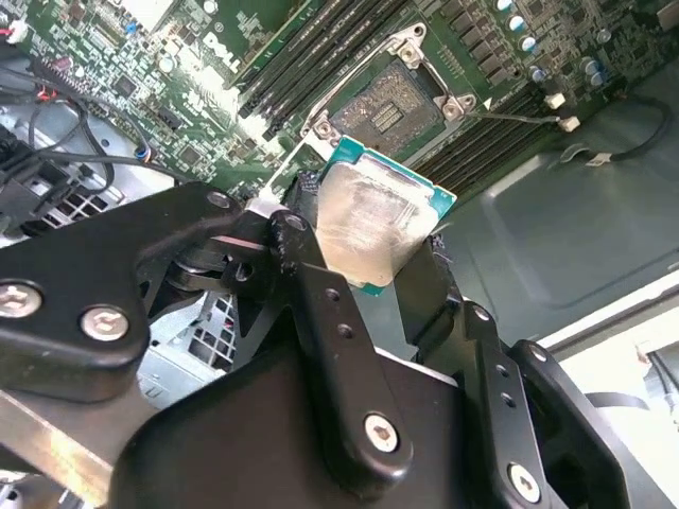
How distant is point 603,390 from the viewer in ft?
1.099

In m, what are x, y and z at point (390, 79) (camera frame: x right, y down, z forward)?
(0.034, -0.110, 0.265)

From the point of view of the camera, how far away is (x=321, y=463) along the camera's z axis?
61 mm

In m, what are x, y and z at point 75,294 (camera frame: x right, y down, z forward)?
(-0.039, 0.006, 0.062)

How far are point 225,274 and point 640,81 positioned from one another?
293 mm

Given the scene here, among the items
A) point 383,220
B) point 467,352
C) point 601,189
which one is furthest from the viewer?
point 601,189

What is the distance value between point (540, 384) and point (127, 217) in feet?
0.332

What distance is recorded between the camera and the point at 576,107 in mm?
274

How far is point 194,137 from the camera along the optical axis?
0.960 feet

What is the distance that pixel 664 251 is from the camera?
19.1 centimetres

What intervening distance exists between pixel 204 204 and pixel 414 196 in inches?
2.76

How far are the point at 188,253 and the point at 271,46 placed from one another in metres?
0.200

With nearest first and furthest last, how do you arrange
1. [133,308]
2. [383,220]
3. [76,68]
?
1. [133,308]
2. [383,220]
3. [76,68]

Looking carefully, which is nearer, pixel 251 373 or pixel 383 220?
pixel 251 373

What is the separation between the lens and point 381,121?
28.1 cm

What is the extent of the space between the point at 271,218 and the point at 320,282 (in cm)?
3.3

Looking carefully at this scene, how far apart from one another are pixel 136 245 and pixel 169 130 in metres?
0.242

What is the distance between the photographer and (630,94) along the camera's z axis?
0.262m

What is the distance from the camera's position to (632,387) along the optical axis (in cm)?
34.0

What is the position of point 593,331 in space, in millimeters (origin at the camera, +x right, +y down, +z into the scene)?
(115, 35, 187)

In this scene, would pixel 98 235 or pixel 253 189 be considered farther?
pixel 253 189

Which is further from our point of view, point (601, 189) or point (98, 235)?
point (601, 189)

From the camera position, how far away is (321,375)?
2.68 inches
